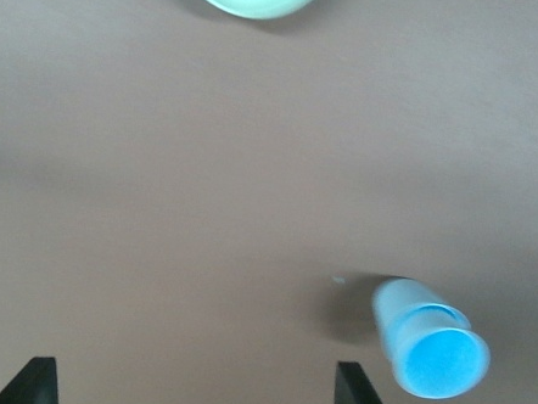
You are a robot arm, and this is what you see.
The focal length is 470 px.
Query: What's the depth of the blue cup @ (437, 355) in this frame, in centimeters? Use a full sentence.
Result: The z-distance from the camera to the blue cup @ (437, 355) is 42.5 cm.
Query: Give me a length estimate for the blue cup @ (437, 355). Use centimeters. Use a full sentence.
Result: Along its longest axis, the blue cup @ (437, 355) measures 13.4 cm.
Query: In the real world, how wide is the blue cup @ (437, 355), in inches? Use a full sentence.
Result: Measured across, the blue cup @ (437, 355) comes to 3.0 in.
